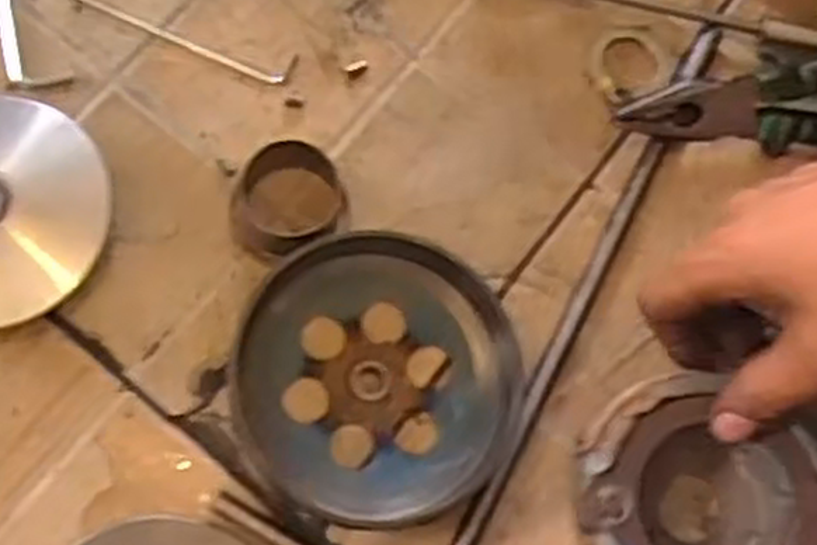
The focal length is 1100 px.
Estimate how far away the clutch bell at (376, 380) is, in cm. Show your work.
Opposite edges: (376, 232), (376, 530)
Actual size ≈ 12.4 cm
Size in pixels = 530 − 232 = 298 px
Distance = focal length × actual size ÷ size in pixels = 1100 × 12.4 ÷ 298 = 45.8 cm
